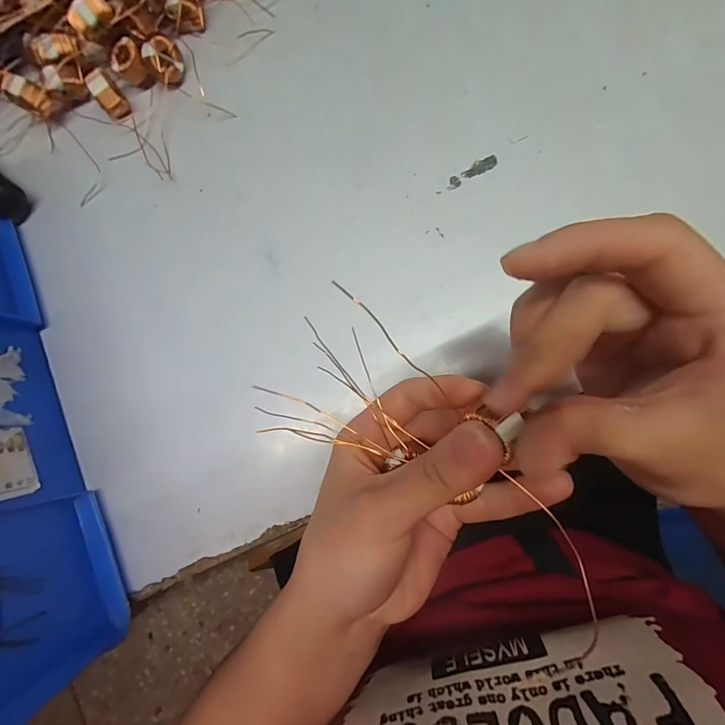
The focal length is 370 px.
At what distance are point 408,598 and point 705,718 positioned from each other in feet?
0.379

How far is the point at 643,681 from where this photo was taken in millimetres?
156

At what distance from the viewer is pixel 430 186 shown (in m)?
0.232

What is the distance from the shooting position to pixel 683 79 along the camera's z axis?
21.9 cm

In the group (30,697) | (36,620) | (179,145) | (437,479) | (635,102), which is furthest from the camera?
(179,145)

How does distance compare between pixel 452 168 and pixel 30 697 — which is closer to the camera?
pixel 30 697

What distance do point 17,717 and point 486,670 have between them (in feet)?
0.670

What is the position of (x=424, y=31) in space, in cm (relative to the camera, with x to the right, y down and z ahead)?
(4.0, -21.5, 24.0)

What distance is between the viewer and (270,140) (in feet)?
0.813

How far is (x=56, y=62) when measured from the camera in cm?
24.2

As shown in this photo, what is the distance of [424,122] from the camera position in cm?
23.6

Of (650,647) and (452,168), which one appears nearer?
(650,647)

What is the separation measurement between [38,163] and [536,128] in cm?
34.0

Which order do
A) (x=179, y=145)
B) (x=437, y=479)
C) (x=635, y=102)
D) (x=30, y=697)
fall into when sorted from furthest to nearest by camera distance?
(x=179, y=145)
(x=635, y=102)
(x=30, y=697)
(x=437, y=479)

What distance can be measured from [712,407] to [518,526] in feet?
0.640

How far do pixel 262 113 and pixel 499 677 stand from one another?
0.354 meters

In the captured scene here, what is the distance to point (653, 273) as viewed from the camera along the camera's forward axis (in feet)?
0.351

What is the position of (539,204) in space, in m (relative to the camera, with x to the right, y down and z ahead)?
(0.106, -0.095, 0.222)

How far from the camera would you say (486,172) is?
228 mm

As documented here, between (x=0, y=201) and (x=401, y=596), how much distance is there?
350 mm

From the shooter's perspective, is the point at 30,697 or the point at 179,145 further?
the point at 179,145

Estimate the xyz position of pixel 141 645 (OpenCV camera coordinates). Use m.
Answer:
(-0.551, 0.706, 0.924)

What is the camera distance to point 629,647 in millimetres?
170
